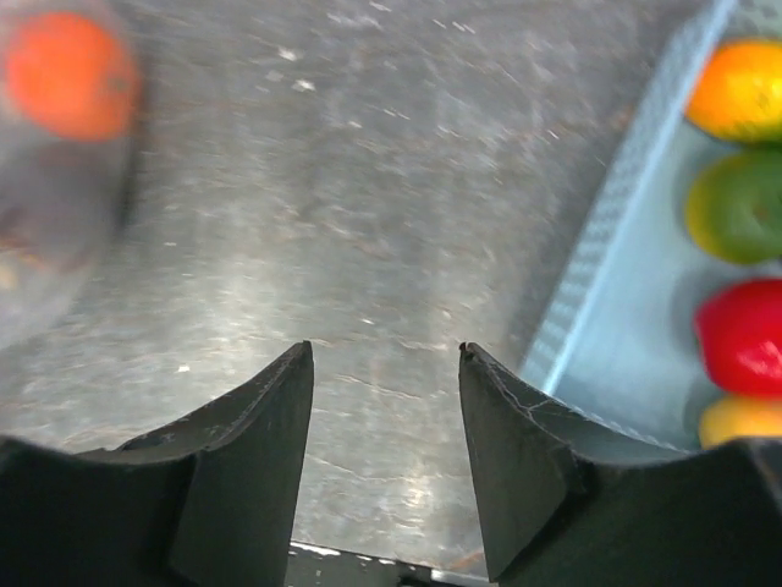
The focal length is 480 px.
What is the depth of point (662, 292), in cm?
35.2
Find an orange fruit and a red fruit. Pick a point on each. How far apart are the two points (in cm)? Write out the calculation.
Orange fruit: pixel (734, 104), depth ≈ 28.9 cm
Red fruit: pixel (737, 323), depth ≈ 29.5 cm
Gap in the image plane ≈ 13.4 cm
Depth gap = 29.5 − 28.9 = 0.6 cm
Distance = √(gap in the image plane² + depth gap²) = √(13.4² + 0.6²) = 13.4 cm
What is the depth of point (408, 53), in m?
0.341
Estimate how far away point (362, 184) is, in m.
0.351
